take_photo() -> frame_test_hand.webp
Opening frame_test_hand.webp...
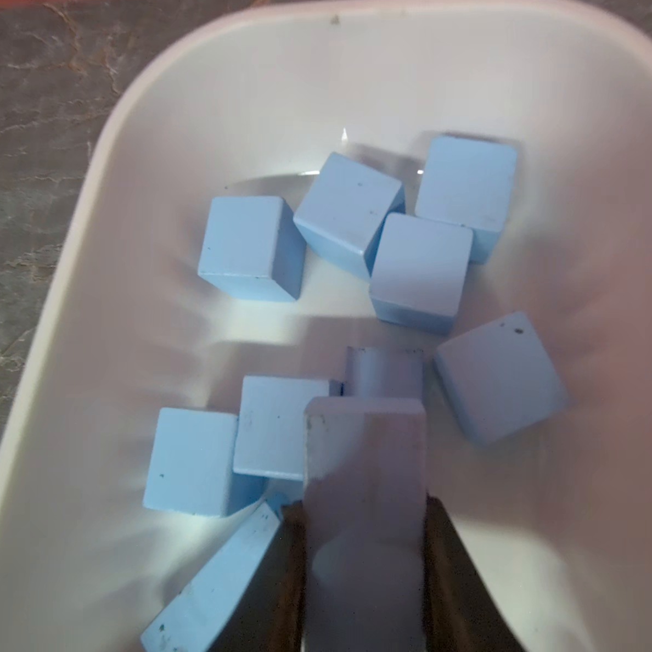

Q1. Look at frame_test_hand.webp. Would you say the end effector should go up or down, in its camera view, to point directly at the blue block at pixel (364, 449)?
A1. Up

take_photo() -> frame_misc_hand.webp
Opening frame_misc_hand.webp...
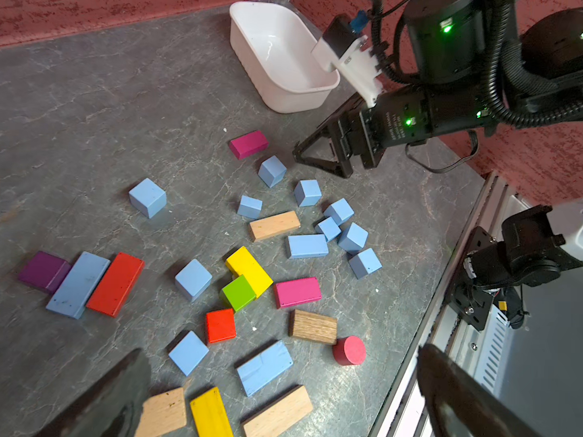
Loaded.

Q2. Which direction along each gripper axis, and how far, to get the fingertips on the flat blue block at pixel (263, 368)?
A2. Left 0.9 inches, down 7.9 inches, forward 5.2 inches

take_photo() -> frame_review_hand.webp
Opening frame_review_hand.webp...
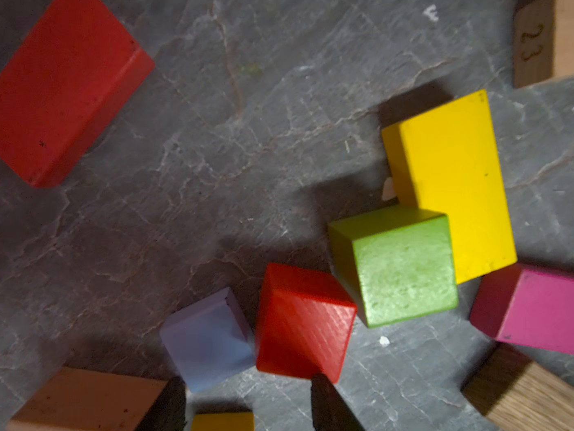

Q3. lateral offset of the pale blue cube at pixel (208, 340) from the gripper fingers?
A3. Left 0.6 inches

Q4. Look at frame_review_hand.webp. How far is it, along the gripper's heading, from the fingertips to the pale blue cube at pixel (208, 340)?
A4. 0.6 inches

